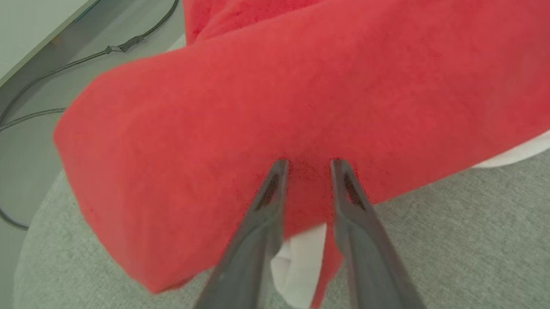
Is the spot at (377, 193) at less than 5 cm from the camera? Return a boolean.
false
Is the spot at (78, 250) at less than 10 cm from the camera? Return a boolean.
false
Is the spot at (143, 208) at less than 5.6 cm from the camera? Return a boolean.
false
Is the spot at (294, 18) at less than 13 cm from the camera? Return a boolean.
true
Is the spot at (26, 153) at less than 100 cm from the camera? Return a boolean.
true
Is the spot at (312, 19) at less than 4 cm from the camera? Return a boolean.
false
